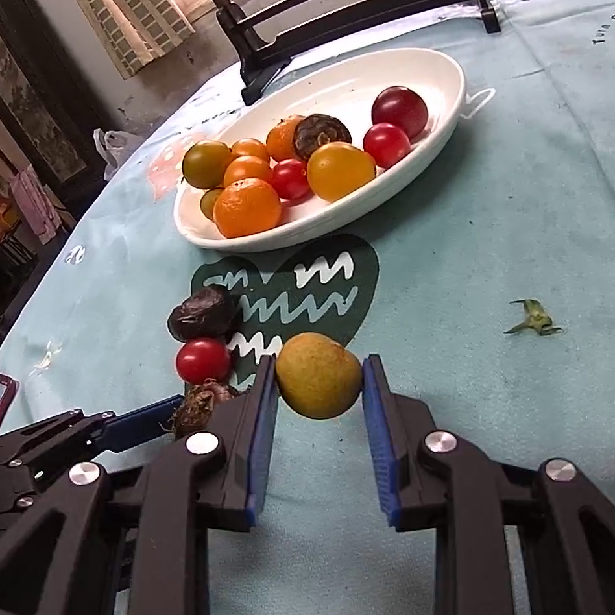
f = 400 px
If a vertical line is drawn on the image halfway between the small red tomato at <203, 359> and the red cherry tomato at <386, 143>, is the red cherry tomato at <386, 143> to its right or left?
right
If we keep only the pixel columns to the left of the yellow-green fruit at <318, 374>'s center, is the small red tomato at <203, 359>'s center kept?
yes
